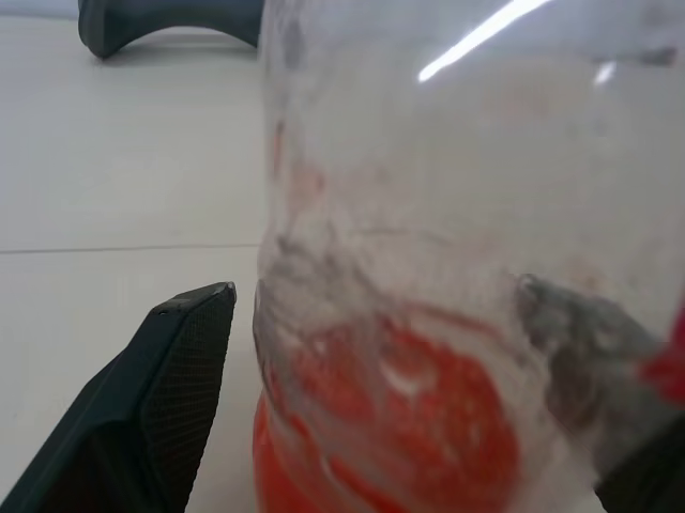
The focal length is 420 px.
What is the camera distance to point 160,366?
0.06 metres

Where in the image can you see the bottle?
(429, 266)

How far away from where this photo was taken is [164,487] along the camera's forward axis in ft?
0.21

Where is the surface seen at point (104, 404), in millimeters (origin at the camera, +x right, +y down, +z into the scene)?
(-33, 20, 58)

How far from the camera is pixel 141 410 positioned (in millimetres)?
59

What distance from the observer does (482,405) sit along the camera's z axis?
0.10 m

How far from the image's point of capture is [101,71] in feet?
1.09

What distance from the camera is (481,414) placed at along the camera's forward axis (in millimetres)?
98

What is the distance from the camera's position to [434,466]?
91 millimetres

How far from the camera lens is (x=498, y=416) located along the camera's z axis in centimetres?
10.0
